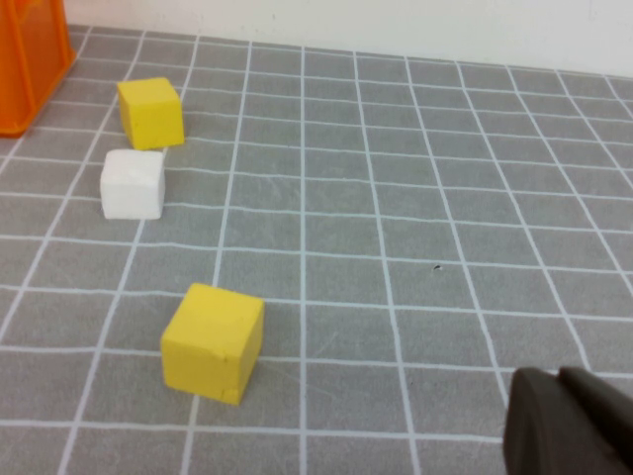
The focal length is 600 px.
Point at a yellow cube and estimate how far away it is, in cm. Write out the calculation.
Pixel: (212, 336)
Endpoints: (197, 394), (225, 290)
Span in the image = √((225 − 197)² + (394 − 290)²) = 108 px
True span ≈ 4.8 cm
Depth = focal length × true span / span in the image = 600 × 4.8 / 108 = 26.7 cm
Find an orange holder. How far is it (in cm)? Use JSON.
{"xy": [36, 53], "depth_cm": 40.9}
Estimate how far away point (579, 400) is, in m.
0.100
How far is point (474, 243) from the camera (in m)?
0.373
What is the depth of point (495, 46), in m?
0.584
